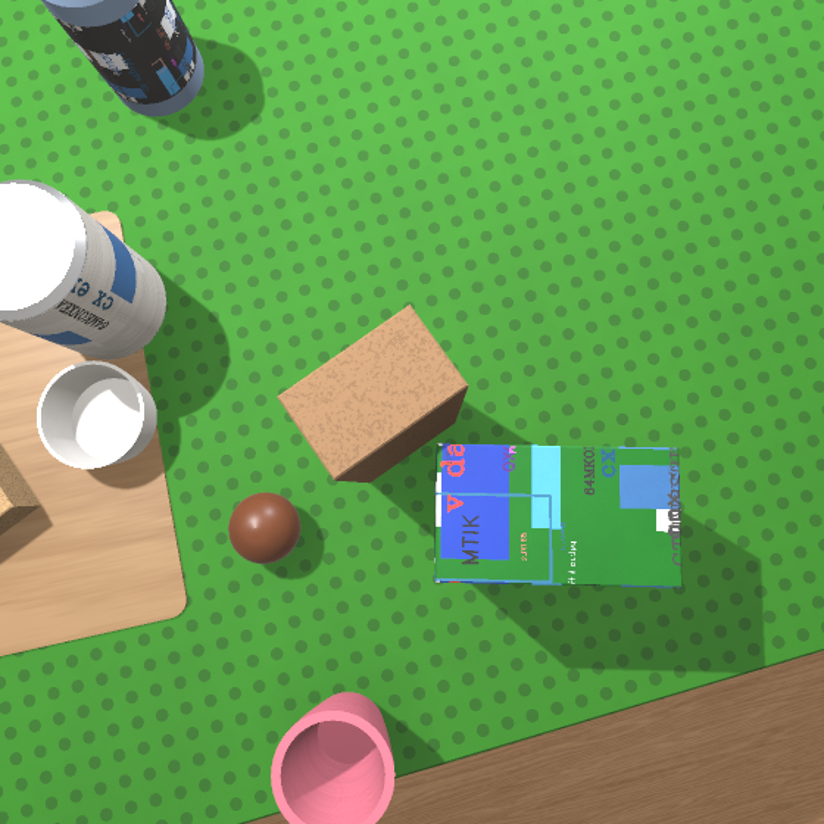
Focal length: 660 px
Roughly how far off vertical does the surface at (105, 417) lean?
about 90°
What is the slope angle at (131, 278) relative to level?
about 90°
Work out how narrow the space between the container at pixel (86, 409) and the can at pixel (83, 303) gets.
about 0.6 centimeters
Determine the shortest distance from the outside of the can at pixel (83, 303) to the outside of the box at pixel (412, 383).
about 13.2 centimeters
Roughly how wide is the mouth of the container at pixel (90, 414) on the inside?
about 6.1 centimeters
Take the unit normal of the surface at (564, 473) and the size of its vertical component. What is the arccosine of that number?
about 0°
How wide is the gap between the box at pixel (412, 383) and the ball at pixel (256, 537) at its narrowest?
about 4.5 centimeters
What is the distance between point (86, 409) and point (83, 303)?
about 10.7 centimeters
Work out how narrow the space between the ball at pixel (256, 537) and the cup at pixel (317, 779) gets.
about 8.4 centimeters
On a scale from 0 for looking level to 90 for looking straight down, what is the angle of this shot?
about 83°
